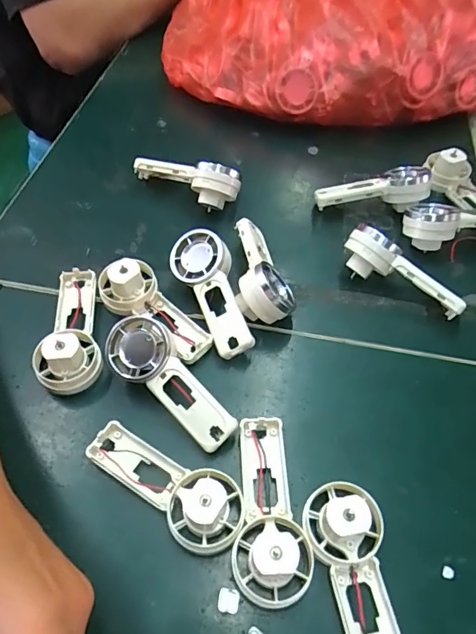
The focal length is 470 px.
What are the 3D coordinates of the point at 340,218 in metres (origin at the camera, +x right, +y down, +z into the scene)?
(0.085, -0.082, 0.389)

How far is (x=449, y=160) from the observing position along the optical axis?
1.303ft

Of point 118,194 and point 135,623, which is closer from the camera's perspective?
point 135,623

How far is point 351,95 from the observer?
42.1cm

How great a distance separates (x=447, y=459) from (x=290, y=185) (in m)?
0.258

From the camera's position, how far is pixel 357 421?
0.286 meters

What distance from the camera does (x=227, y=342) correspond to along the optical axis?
300 mm

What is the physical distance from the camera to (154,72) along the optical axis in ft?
1.658

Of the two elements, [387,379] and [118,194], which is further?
[118,194]

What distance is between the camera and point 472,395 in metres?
0.300

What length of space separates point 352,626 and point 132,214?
319 millimetres

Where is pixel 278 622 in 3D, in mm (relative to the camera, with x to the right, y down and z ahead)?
(20, 147, 223)

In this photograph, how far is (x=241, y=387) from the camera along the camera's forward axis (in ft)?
0.978

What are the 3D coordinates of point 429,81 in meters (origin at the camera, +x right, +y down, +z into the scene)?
(0.175, -0.215, 0.426)

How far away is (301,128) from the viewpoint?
452 mm

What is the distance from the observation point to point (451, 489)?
26.5cm

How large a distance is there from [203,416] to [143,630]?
105 millimetres

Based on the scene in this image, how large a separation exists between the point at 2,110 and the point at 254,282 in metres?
1.448

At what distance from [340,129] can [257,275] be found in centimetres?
22.9

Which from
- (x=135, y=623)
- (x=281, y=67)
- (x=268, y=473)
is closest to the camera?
(x=135, y=623)

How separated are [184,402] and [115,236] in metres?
0.168

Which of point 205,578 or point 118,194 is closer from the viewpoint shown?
point 205,578

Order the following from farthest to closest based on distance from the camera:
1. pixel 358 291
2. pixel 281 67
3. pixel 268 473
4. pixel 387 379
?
pixel 281 67 > pixel 358 291 > pixel 387 379 > pixel 268 473
